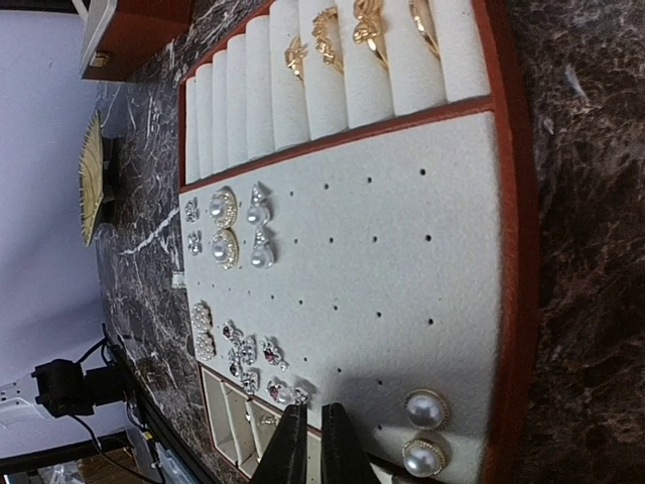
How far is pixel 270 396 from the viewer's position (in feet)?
0.40

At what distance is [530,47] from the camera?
6.6 cm

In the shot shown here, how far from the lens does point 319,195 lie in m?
0.09

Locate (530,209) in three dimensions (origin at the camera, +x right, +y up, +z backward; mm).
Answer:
(46, 7, -62)

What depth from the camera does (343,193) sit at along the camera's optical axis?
87mm

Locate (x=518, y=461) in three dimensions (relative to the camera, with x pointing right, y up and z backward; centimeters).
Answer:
(6.0, -6.4, -7.5)

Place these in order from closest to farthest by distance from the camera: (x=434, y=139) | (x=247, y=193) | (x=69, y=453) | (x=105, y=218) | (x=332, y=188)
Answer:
(x=434, y=139) → (x=332, y=188) → (x=247, y=193) → (x=105, y=218) → (x=69, y=453)

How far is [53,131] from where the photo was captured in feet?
1.82

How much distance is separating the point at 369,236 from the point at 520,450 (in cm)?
7.7

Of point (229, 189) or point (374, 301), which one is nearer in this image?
point (374, 301)

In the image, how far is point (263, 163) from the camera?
112 millimetres

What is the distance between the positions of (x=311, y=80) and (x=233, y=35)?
5.8 cm

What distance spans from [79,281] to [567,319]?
781 millimetres

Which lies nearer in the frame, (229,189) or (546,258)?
(546,258)

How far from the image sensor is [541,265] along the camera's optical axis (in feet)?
0.23

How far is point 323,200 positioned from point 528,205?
5.2 cm

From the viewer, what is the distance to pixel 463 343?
66 millimetres
